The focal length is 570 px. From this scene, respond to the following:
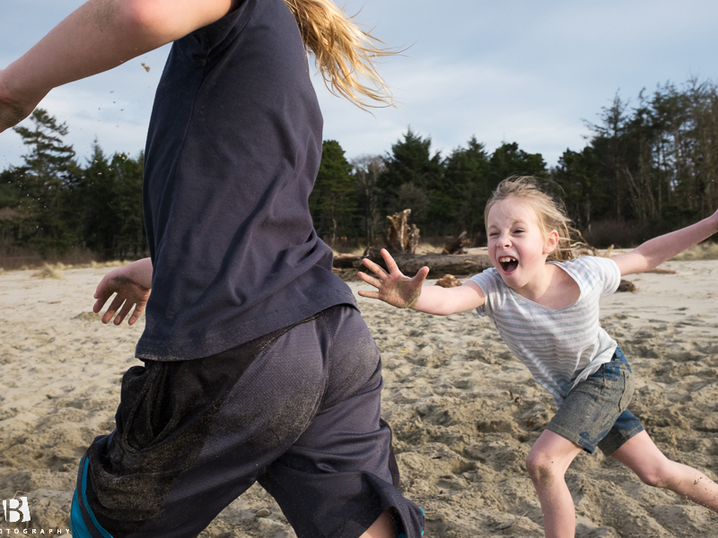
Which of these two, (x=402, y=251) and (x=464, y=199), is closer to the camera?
(x=402, y=251)

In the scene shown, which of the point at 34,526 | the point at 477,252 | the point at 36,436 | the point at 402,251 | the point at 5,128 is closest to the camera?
the point at 5,128

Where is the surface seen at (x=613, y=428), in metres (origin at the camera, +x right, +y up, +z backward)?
(0.97, -0.61, -2.19)

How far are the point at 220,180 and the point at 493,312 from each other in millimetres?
1418

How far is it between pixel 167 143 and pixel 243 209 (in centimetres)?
22

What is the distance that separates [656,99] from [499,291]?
27.8 metres

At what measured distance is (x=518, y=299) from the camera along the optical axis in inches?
85.5

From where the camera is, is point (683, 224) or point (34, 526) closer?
point (34, 526)

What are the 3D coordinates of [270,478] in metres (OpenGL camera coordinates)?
(-0.19, -0.44, -1.19)

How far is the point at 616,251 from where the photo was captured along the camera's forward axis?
1604 cm

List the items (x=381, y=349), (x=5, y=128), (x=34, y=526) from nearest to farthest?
(x=5, y=128), (x=34, y=526), (x=381, y=349)

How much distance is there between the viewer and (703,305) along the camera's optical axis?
6.57 m

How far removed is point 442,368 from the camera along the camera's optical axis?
454cm

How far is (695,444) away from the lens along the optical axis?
9.65 feet

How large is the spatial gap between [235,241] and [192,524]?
59cm

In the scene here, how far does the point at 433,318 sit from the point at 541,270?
4560 millimetres

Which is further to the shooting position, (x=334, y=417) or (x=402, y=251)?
(x=402, y=251)

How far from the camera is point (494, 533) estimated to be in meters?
2.17

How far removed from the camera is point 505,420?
3.33 meters

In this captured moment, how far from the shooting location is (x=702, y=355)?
4.34m

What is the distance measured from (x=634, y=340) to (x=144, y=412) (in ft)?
15.7

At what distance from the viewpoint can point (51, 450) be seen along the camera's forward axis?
3036 mm

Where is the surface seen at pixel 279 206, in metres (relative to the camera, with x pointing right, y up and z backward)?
(-0.16, 0.13, -1.14)
